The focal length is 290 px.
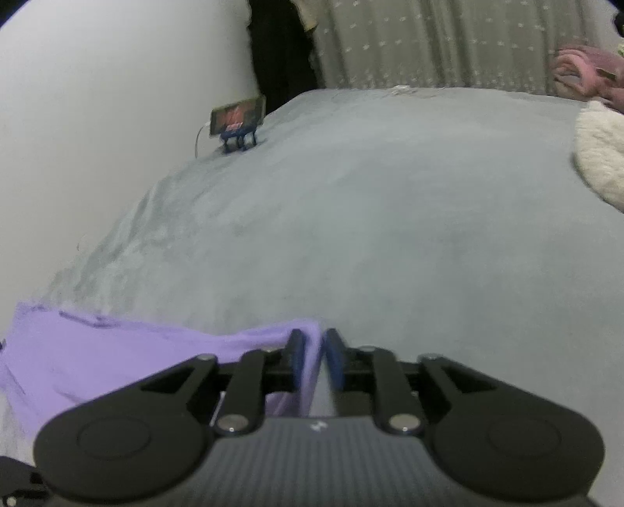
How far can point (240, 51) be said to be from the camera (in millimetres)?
1576

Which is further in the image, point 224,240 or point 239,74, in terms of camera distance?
point 239,74

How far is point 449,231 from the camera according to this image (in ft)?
0.738

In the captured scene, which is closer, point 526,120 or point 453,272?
point 453,272

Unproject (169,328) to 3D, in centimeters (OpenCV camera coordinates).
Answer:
(-11.4, 4.7, 19.8)

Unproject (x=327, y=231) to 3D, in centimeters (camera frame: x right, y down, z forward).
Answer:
(0.8, -3.3, 26.3)

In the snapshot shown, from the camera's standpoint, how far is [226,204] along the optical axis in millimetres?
371

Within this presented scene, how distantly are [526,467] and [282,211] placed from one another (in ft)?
1.014

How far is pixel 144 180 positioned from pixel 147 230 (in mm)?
963

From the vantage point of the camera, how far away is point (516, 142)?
363mm

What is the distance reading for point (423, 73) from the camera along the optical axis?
1603 mm

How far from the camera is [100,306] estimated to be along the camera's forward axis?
0.250 m

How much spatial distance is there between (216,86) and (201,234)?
63.85 inches

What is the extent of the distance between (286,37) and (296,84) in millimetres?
358

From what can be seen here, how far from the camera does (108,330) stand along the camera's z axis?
208 mm

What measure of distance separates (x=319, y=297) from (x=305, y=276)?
0.088 feet

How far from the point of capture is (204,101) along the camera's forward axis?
137.1cm

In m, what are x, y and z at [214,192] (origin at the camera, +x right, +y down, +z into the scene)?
(-0.164, -0.119, 0.427)

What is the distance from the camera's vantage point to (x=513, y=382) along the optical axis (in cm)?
11.7

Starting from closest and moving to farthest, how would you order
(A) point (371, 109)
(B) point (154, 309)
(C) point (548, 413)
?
(C) point (548, 413), (B) point (154, 309), (A) point (371, 109)

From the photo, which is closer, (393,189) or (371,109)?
(393,189)

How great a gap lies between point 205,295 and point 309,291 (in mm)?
90

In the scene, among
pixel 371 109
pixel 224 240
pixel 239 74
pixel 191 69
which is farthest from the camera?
pixel 239 74
